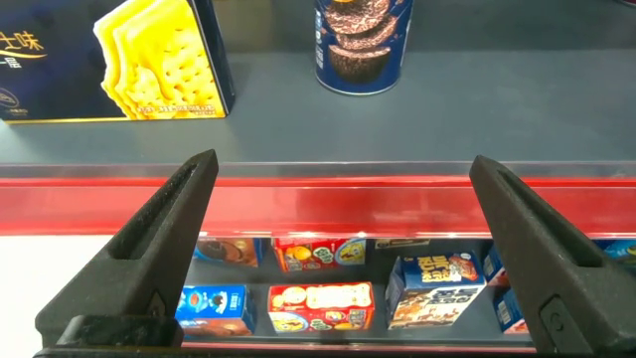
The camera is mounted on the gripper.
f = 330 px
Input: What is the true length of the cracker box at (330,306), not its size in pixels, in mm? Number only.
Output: 143
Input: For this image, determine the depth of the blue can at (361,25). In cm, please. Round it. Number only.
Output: 19
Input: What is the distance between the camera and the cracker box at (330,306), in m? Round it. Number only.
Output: 0.44
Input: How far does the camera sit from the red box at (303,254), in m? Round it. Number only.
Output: 0.52
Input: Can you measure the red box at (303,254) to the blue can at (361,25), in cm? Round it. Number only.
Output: 39
